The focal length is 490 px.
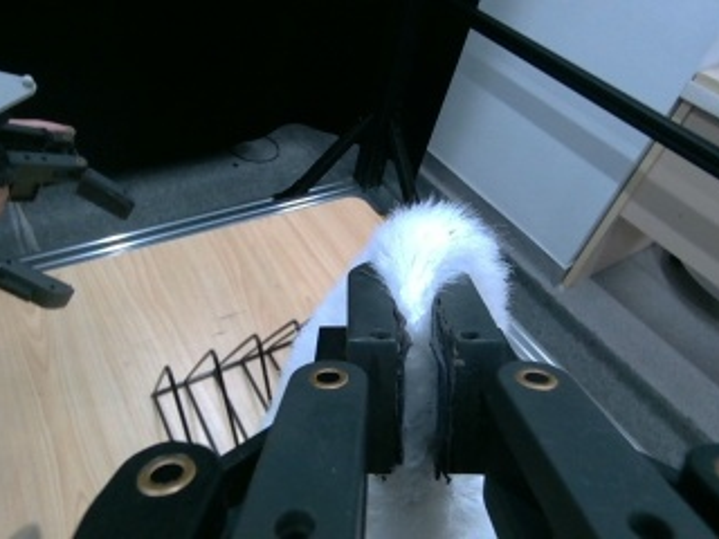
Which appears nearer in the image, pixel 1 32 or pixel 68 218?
pixel 1 32

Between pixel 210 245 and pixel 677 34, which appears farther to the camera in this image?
pixel 677 34

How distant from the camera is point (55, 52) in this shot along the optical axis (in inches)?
48.20

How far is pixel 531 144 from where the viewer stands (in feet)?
4.97

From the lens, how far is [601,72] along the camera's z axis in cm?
128.1

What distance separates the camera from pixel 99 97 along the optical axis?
1.37 metres

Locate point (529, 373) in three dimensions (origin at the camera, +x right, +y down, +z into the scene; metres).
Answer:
(0.025, 0.015, 0.071)

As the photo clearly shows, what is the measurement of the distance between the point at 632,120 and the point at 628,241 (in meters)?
0.75

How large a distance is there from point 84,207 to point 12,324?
1164 mm

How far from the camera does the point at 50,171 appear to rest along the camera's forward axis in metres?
0.33

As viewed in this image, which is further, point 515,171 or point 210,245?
point 515,171

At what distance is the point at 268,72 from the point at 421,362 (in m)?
1.68

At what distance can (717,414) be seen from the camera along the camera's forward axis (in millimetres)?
1316

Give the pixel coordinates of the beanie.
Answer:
(434, 257)

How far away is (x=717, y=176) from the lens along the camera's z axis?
2.860ft

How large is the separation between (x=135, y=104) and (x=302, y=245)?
1.06 m

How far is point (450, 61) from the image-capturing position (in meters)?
1.34

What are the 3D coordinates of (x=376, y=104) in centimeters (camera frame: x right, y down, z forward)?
(5.4, -52.9, 156.2)
